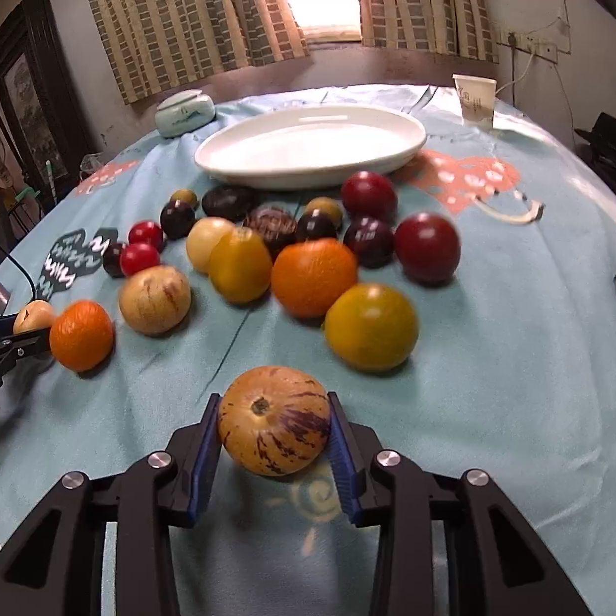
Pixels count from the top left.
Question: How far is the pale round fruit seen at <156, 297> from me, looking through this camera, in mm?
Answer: Maybe 161 mm.

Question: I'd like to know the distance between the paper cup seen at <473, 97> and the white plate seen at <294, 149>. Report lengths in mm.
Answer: Roughly 298 mm in a straight line.

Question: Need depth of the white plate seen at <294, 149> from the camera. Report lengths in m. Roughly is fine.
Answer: The depth is 0.32 m.

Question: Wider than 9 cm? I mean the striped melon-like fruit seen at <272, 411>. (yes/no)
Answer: No

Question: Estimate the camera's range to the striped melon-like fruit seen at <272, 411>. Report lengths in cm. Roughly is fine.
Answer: Approximately 10 cm.

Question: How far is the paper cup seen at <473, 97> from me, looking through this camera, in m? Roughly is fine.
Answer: Around 0.28 m.

